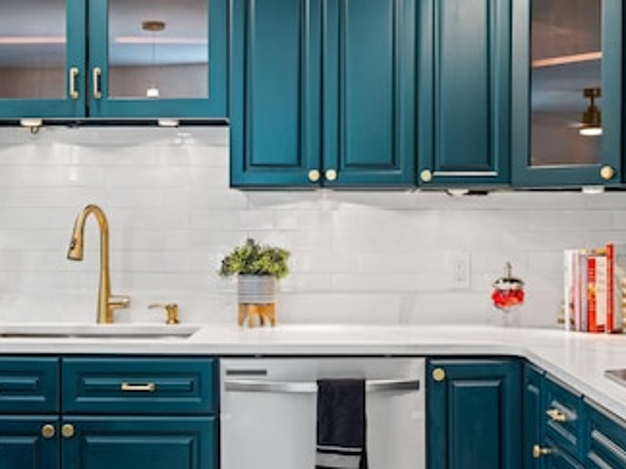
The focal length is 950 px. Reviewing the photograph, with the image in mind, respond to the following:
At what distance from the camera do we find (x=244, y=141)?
10.7 feet

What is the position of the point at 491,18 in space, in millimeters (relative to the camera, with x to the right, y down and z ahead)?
(613, -742, 3256)

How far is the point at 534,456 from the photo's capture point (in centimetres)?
282

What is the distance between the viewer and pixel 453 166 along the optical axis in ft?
10.7

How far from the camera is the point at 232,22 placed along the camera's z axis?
3.28 meters

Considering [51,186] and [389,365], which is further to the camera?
[51,186]

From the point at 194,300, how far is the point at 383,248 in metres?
0.75

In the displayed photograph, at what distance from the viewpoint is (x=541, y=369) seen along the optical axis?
8.94 feet

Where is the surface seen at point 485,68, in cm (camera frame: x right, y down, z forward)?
(59, -57, 325)

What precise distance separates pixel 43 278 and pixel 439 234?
4.97ft

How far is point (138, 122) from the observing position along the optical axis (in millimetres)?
3428

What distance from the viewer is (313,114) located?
3267 millimetres

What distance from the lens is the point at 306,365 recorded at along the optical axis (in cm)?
299

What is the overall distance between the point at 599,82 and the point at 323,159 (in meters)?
0.94

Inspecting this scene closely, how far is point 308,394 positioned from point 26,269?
1.32 m

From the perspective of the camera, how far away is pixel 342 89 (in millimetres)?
3266

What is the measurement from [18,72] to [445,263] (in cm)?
168

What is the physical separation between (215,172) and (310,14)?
0.71 m

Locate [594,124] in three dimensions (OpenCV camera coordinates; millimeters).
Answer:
(894, -350, 3005)

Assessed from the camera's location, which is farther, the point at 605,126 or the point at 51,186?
the point at 51,186
